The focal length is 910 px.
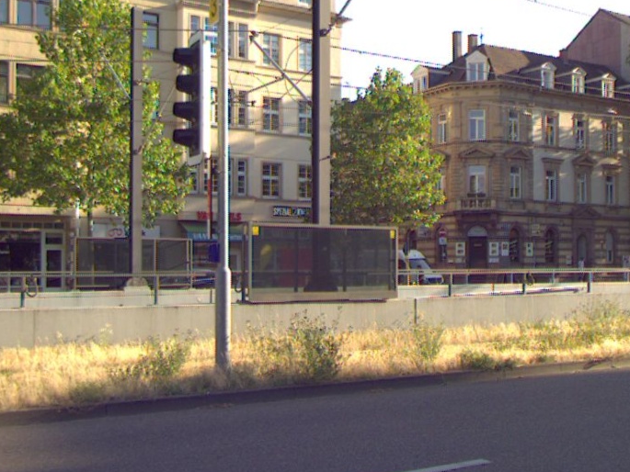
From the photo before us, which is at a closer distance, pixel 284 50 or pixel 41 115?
pixel 41 115

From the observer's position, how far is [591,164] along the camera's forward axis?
66100 mm

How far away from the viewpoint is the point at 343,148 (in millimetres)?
44381

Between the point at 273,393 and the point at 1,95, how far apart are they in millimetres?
34734

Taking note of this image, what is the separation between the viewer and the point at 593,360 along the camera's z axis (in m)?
11.9

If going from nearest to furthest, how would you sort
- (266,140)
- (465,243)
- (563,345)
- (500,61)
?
1. (563,345)
2. (266,140)
3. (465,243)
4. (500,61)

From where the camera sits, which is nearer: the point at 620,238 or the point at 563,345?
the point at 563,345

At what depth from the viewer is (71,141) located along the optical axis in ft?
110

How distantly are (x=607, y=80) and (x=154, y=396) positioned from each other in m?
64.9

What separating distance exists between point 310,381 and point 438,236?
164ft

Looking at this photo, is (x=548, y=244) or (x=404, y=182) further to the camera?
(x=548, y=244)

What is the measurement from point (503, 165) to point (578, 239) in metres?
9.66

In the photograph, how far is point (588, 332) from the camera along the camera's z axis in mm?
12787

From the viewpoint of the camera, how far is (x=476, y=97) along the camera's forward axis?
60.8 meters

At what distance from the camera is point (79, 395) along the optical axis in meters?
8.10

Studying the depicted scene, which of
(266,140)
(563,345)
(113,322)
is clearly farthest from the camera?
(266,140)

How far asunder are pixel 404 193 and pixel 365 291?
2826cm

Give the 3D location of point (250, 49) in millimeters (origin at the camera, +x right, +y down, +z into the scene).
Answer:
(-3382, -9504, 48037)

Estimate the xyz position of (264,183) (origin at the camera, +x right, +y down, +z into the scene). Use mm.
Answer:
(-2692, -2710, 48407)

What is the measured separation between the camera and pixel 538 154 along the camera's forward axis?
6293 cm

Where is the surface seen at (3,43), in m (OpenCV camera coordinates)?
(-13.79, -8.18, 40.16)

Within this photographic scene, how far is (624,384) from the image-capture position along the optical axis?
9.93 metres

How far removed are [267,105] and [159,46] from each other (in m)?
6.68
